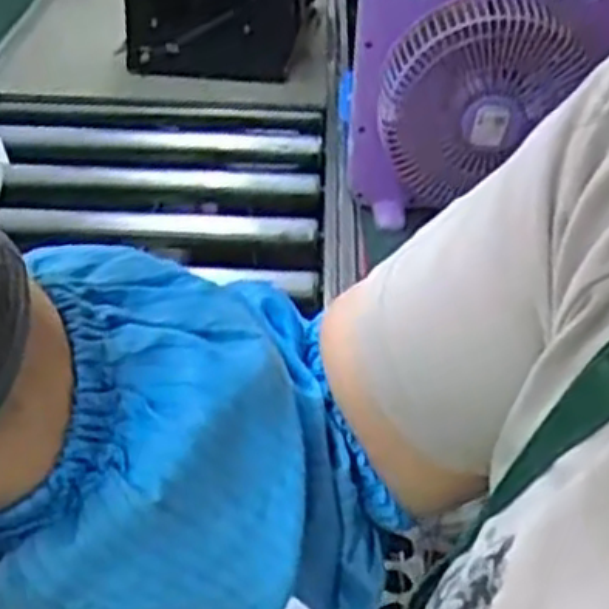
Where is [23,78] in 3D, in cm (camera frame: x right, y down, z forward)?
(-48.4, -38.8, 175.6)

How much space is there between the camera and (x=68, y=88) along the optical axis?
1752 millimetres

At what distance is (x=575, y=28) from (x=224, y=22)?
765mm

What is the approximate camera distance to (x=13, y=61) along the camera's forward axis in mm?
1832

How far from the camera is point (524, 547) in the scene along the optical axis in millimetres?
241

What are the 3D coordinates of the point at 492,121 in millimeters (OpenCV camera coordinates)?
(224, -217, 1245)

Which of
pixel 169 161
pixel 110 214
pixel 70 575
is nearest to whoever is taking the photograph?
pixel 70 575

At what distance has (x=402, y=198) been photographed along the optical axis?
133.6 cm

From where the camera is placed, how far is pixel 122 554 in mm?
244

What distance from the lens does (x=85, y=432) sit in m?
0.246

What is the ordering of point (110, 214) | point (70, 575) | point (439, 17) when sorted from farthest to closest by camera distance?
1. point (110, 214)
2. point (439, 17)
3. point (70, 575)

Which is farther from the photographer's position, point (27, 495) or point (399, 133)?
point (399, 133)

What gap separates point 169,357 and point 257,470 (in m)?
0.039

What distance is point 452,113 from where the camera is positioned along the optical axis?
4.056ft

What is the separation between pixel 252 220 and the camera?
57.76 inches

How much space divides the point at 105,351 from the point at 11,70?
1650 mm

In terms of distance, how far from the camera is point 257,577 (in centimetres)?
27.0

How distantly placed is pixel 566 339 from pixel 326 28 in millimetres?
1820

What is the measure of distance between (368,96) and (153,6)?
2.225 feet

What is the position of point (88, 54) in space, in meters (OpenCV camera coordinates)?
(-0.397, -0.455, 1.879)

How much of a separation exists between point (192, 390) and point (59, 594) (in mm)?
61

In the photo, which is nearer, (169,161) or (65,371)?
(65,371)

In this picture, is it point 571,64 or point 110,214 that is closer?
point 571,64
